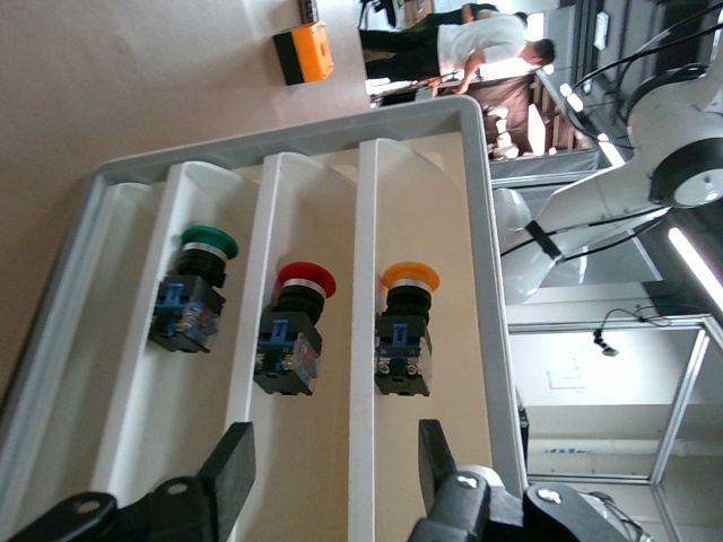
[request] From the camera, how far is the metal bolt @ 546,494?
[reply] roughly 104 millimetres
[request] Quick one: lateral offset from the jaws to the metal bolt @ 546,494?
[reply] right: 54 millimetres
